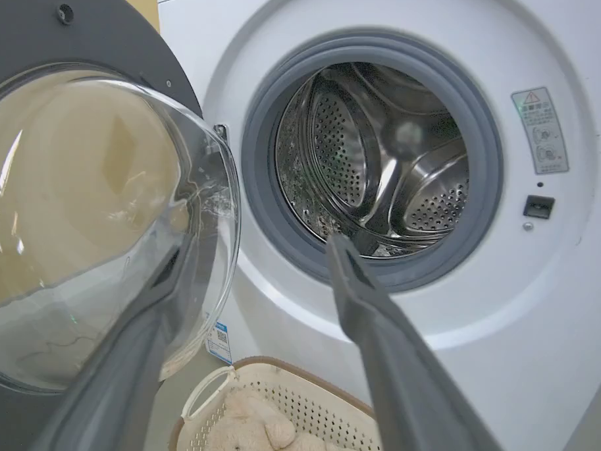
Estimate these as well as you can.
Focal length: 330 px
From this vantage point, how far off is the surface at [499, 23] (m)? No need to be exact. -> 0.31 m
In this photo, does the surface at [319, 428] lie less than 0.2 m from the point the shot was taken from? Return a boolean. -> false
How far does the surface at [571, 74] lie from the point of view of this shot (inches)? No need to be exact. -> 12 in
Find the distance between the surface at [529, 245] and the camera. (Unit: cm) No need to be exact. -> 37 cm
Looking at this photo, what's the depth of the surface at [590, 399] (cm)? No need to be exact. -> 38 cm
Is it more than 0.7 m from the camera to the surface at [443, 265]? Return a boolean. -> false
